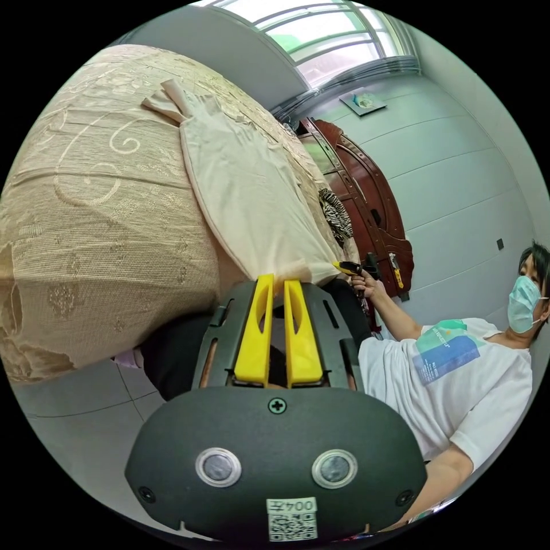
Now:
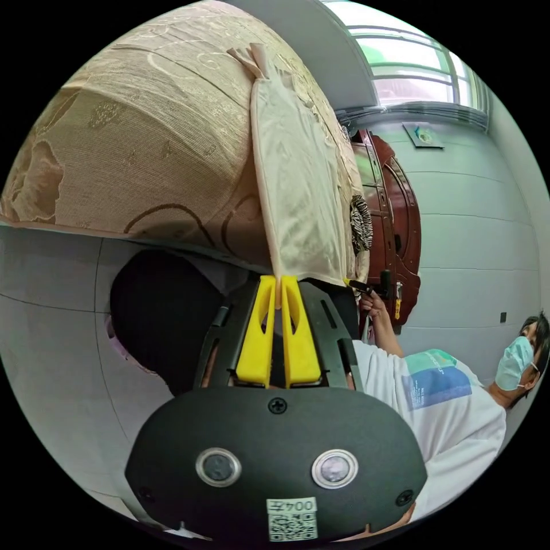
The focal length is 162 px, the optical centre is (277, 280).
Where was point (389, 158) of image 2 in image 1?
[338, 137]
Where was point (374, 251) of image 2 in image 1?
[357, 235]
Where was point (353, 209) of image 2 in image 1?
[324, 204]
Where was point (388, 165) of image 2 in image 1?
[340, 145]
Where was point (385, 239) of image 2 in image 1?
[364, 219]
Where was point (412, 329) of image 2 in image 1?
[419, 290]
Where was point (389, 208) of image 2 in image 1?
[357, 187]
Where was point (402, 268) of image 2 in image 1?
[389, 238]
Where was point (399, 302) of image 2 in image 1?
[398, 271]
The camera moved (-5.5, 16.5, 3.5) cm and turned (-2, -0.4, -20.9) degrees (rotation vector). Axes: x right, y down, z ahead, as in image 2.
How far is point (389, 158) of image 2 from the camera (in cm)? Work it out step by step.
In image 1: (338, 137)
Lens distortion: too large to triangulate
Depth: about 246.0 cm
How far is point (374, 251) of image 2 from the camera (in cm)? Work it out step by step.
In image 1: (357, 235)
Lens distortion: too large to triangulate
Depth: about 238.7 cm
